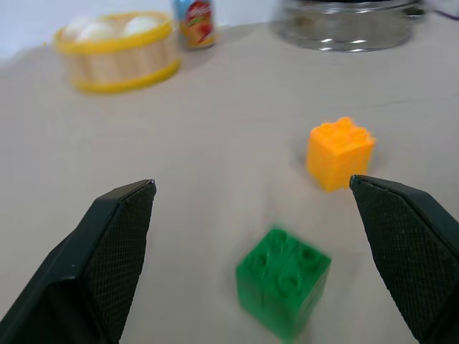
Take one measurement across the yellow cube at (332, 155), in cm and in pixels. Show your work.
True span ≈ 4.8 cm
Opposite edges: (310, 173), (366, 130)
Span in pixels = √((366 - 310)² + (173 - 130)²) = 71 px
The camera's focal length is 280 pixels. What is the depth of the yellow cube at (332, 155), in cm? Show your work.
Distance from the camera = focal length · true span / span in pixels = 280 · 4.8 / 71 = 18.9 cm
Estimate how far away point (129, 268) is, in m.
0.075
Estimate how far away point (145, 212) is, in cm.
9.1
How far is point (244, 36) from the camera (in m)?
0.519
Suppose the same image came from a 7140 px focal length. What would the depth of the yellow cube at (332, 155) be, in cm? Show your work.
Distance from the camera = focal length · true span / span in pixels = 7140 · 4.8 / 71 = 482.7 cm
